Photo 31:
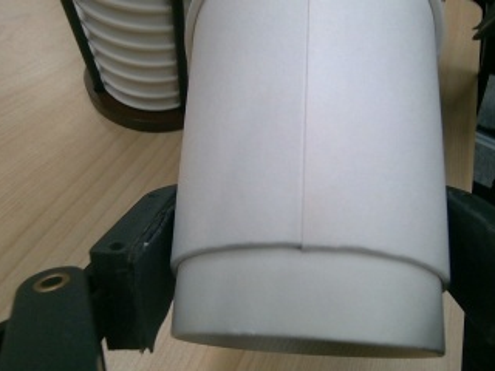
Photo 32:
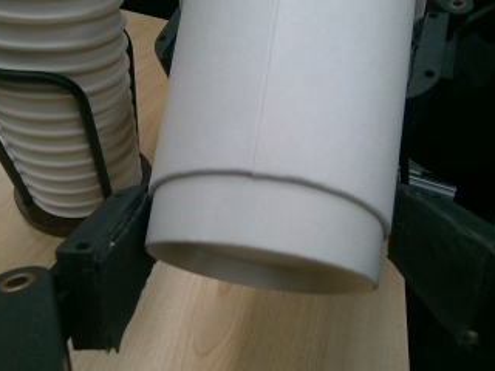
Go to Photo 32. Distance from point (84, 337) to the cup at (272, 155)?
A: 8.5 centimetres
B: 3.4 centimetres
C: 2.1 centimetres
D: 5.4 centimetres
D
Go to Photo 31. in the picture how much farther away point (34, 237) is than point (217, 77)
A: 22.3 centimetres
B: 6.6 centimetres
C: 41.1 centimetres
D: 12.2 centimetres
D
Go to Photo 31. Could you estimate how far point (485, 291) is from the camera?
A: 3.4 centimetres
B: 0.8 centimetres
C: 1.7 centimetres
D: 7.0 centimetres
D
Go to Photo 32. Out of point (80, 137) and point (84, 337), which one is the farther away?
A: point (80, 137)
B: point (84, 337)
A
